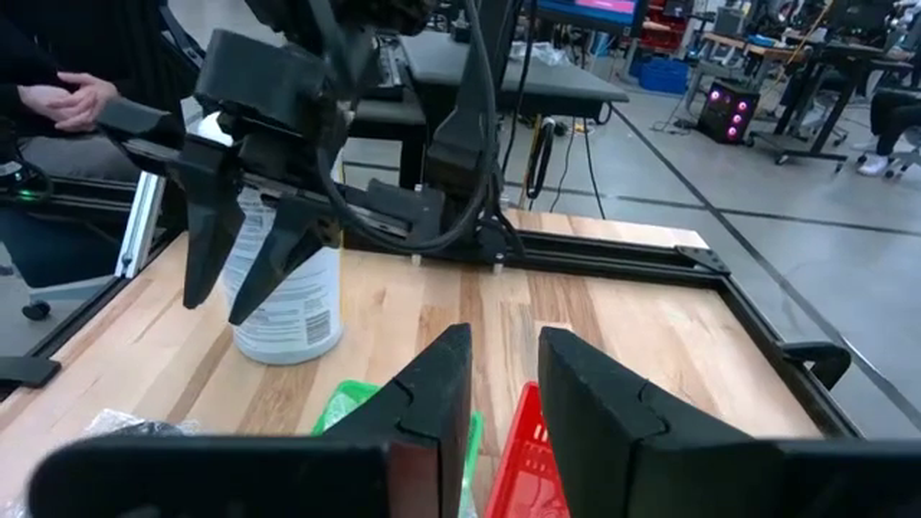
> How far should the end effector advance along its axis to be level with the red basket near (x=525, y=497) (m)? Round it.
~0.18 metres.
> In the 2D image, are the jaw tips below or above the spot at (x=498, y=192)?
Below.
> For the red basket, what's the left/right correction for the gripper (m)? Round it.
0.04 metres to the right.
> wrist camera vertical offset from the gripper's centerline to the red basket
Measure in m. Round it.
0.24 metres down.
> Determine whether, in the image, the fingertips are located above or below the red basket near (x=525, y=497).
Above.
